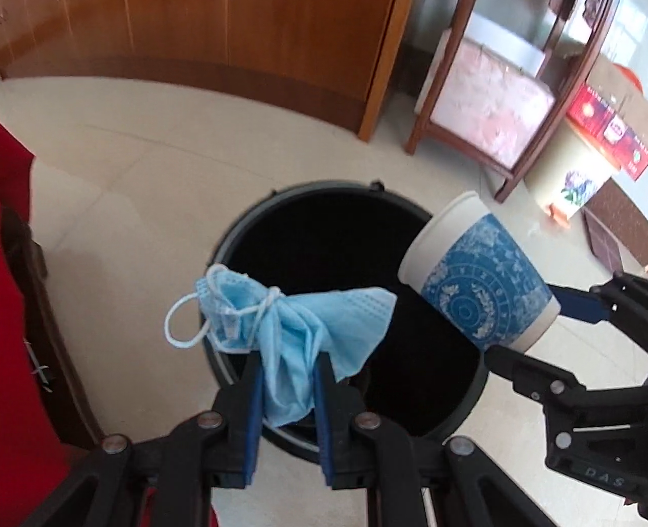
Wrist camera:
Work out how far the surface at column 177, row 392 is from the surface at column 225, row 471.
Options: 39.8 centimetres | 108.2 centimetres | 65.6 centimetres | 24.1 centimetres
39.8 centimetres
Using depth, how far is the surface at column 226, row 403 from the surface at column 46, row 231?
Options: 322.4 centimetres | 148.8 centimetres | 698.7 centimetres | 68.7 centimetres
68.7 centimetres
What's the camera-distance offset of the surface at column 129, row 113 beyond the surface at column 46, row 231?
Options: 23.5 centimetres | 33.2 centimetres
23.5 centimetres
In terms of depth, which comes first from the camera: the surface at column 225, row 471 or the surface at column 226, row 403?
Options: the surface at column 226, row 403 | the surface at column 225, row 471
the surface at column 225, row 471
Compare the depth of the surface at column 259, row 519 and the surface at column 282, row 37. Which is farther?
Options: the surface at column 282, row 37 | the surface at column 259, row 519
the surface at column 282, row 37
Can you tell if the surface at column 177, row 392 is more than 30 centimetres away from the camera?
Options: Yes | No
Yes
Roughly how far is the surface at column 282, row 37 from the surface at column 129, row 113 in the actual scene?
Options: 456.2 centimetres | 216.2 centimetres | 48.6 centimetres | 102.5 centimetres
48.6 centimetres
